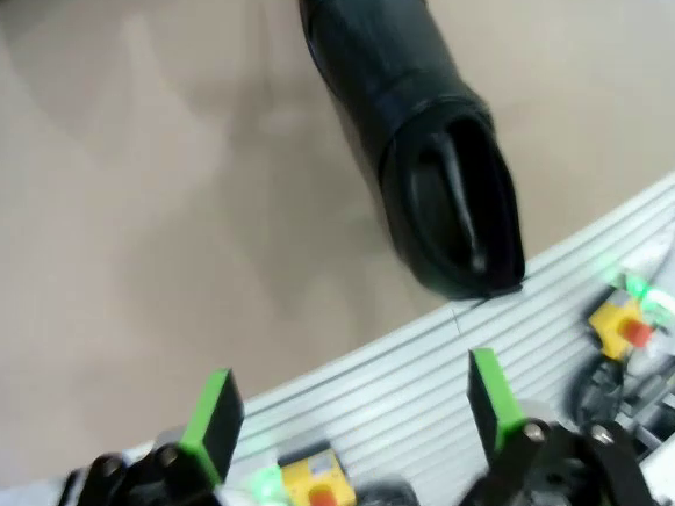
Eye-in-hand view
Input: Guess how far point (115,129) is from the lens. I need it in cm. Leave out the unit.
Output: 25.0
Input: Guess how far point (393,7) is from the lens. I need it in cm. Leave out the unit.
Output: 22.0
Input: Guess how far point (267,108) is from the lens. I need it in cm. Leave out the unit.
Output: 27.0
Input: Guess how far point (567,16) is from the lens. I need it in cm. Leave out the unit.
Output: 29.5
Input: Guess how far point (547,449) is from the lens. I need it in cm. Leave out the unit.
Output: 8.7
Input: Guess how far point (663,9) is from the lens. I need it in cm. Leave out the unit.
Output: 31.4
